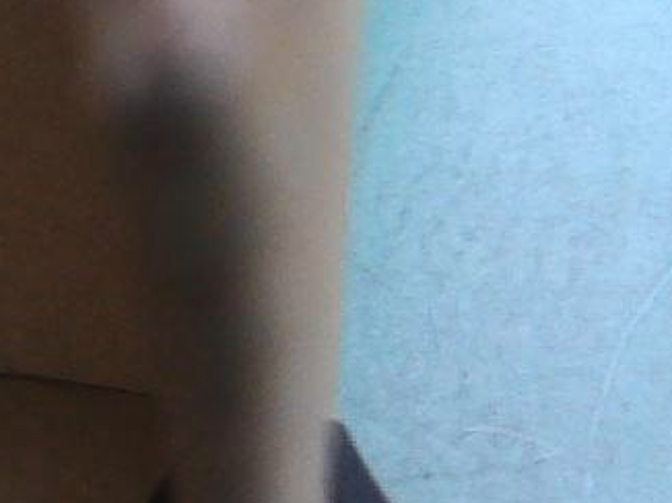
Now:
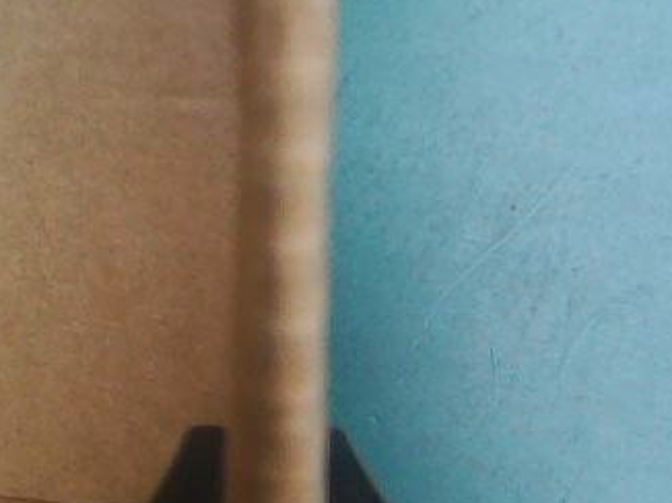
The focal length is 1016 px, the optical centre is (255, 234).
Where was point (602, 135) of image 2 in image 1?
out of view
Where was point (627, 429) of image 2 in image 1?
out of view
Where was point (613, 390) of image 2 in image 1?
out of view
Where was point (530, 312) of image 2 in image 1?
out of view
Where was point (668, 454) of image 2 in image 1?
out of view
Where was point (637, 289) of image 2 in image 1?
out of view
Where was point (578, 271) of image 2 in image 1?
out of view
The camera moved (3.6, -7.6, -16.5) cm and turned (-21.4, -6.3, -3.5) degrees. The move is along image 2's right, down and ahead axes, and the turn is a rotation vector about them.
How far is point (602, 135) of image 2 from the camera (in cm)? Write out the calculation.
In image 1: out of view, so can't triangulate
Depth ≈ 37.7 cm
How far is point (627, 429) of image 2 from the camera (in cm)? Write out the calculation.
In image 1: out of view, so can't triangulate
Depth ≈ 35.1 cm
